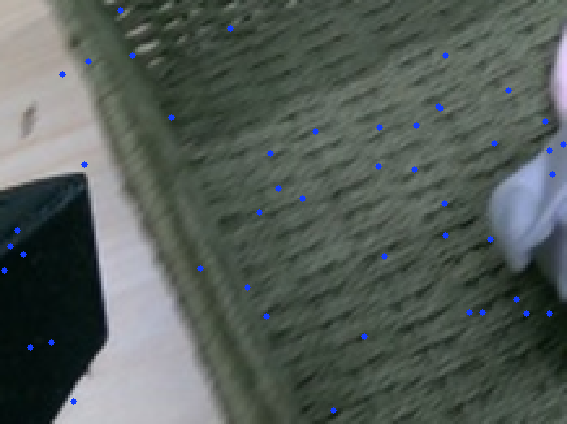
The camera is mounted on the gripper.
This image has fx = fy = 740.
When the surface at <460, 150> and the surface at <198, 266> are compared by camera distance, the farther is the surface at <460, 150>.
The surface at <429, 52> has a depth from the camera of 30.8 cm.
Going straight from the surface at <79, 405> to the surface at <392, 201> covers 13.6 cm.
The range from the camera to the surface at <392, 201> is 28.6 cm.
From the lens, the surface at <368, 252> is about 28.0 cm away.
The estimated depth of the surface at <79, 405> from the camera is 28.3 cm.
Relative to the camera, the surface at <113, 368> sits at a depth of 28.6 cm.
